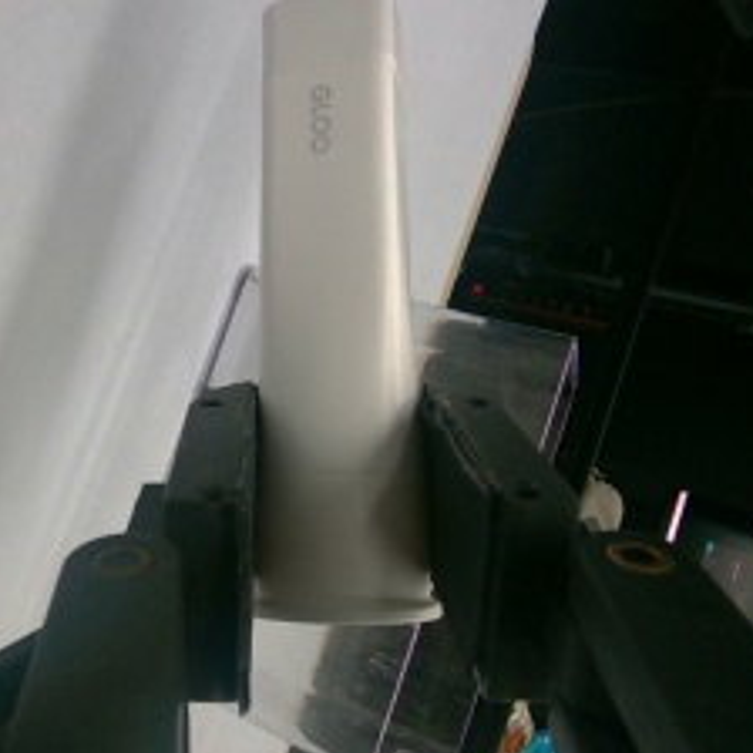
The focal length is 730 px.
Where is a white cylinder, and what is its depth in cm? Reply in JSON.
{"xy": [341, 552], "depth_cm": 8.2}
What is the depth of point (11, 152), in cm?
14.1
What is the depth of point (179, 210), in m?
0.193
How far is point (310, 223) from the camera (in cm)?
9.0
